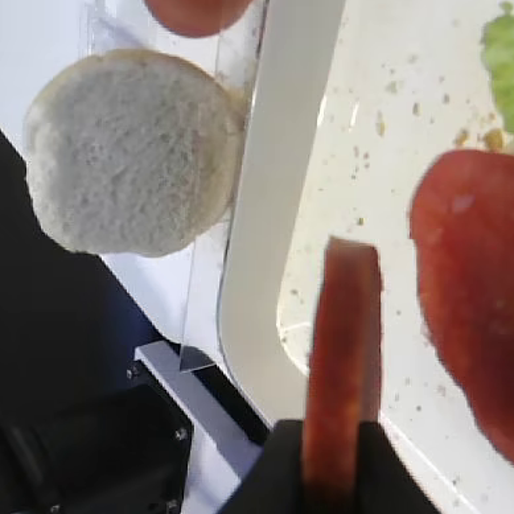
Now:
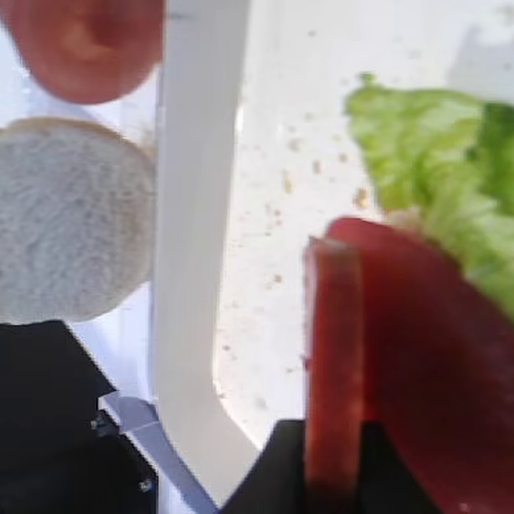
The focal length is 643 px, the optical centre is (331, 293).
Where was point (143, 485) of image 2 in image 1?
[177, 434]
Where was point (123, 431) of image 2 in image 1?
[159, 381]
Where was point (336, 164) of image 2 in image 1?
[438, 105]
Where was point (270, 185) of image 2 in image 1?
[361, 128]
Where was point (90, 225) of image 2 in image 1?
[172, 161]
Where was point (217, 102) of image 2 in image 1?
[315, 43]
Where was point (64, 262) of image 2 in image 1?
[143, 196]
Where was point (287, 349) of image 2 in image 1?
hidden
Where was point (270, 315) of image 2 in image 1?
hidden
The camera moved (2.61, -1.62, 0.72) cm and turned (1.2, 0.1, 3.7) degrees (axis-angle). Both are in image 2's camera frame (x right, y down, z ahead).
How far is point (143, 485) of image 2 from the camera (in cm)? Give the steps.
Match in image 1: (177, 434)
Lens distortion: small
Without the rotation = (177, 434) rotated by (-1.2, -0.1, -3.7) degrees = (185, 458)
Disparity in x = 185 - 143 = 42 px
Pixels from centre = 185 - 331 = -146 px
Depth = (focal length × move right - pixels from centre × move ahead) / disparity = (643 × 2.61 - (-146) × 0.72) / 42 = (1678.23 - (-105.12)) / 42 = 1783.35 / 42 = 42.5 cm
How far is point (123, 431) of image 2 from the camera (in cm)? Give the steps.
Match in image 1: (159, 381)
Lens distortion: small
Without the rotation = (159, 381) rotated by (-1.2, -0.1, -3.7) degrees = (164, 406)
Disparity in x = 164 - 123 = 41 px
Pixels from centre = 164 - 331 = -167 px
Depth = (focal length × move right - pixels from centre × move ahead) / disparity = (643 × 2.61 - (-167) × 0.72) / 41 = (1678.23 - (-120.24)) / 41 = 1798.47 / 41 = 43.9 cm
